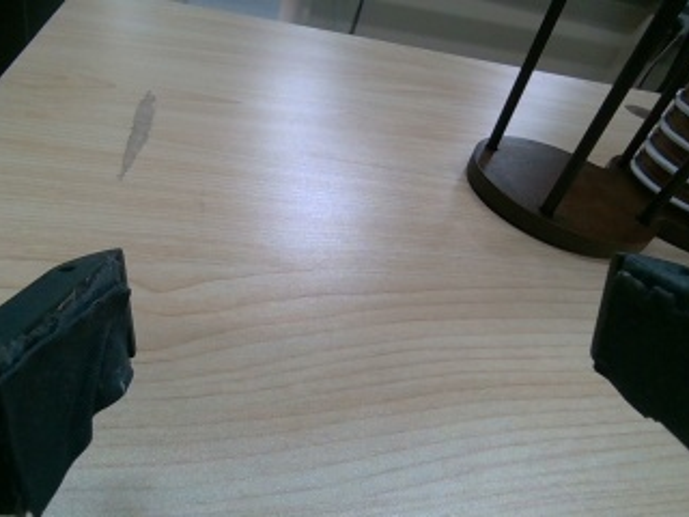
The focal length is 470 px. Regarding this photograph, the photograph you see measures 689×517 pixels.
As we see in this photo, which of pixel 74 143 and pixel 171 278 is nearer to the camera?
pixel 171 278

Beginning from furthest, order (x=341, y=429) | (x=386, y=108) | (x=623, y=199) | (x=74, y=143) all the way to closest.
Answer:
1. (x=386, y=108)
2. (x=623, y=199)
3. (x=74, y=143)
4. (x=341, y=429)

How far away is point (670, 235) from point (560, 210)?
7.9 cm

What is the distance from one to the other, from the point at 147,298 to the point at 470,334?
11.8cm

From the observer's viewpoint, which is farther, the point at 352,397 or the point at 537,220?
the point at 537,220

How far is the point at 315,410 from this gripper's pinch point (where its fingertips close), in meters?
0.046

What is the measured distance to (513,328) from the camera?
0.621 ft

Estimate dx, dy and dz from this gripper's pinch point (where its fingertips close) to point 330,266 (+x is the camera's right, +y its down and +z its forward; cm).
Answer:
(-0.8, -0.5, 7.5)

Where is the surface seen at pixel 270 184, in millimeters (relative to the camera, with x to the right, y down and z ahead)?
(-36, -36, 224)

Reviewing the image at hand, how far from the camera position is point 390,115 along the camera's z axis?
326 mm

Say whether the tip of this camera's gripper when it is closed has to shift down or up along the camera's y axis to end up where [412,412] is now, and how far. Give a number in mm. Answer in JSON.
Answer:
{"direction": "down", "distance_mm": 40}

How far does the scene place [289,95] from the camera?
310mm

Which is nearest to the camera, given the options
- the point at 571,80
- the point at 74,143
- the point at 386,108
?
the point at 74,143

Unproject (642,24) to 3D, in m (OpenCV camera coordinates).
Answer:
(1.027, -0.808, 1.673)

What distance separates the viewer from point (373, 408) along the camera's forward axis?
5.67 inches

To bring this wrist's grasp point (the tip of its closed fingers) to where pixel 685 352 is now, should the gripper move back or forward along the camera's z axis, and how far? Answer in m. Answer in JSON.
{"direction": "back", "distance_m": 0.039}

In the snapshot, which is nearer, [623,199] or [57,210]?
[57,210]

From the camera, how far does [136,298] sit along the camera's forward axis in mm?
152

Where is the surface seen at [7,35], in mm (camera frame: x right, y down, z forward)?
(-807, -535, 1060)

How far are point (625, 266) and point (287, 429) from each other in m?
0.093

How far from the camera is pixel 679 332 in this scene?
0.249 feet

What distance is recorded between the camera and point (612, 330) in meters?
0.088

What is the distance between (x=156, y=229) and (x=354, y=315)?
84 mm

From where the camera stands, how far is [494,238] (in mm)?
237

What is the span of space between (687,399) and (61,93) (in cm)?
28.4

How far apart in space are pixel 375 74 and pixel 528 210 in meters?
0.204

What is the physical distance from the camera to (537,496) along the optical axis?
0.447ft
